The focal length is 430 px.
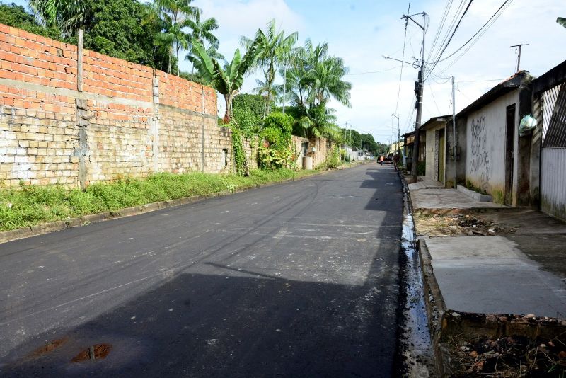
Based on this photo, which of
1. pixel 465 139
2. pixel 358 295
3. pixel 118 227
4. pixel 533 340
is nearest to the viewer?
pixel 533 340

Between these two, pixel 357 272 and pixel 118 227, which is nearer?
pixel 357 272

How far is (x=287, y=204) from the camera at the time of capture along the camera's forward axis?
13.4m

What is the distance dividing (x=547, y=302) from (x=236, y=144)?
1857cm

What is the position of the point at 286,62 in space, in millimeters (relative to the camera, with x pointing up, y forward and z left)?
(11072, 37719, -341)

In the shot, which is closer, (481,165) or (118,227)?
(118,227)

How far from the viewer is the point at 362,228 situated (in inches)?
365

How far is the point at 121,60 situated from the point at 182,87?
3.42 m

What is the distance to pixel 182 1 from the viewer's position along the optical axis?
32219 millimetres

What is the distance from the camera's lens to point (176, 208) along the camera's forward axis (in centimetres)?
1262

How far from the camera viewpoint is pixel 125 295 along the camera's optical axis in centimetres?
476

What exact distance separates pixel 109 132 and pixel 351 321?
35.6ft

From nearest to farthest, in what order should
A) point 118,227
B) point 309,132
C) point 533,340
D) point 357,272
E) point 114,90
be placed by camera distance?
point 533,340 → point 357,272 → point 118,227 → point 114,90 → point 309,132

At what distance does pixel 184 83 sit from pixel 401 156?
46.3 metres

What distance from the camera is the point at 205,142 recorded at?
18.8 meters

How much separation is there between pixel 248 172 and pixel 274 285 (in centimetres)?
1768

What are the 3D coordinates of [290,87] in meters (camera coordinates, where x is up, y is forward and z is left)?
(9.28, 39.31, -0.68)

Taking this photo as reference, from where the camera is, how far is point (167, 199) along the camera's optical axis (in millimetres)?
13203

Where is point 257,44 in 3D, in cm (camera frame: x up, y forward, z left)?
(719, 2148, 129)

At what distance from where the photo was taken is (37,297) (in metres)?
4.70

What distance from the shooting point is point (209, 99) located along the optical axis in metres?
19.0

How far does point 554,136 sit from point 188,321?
8199 mm

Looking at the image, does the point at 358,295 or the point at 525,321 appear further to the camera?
the point at 358,295
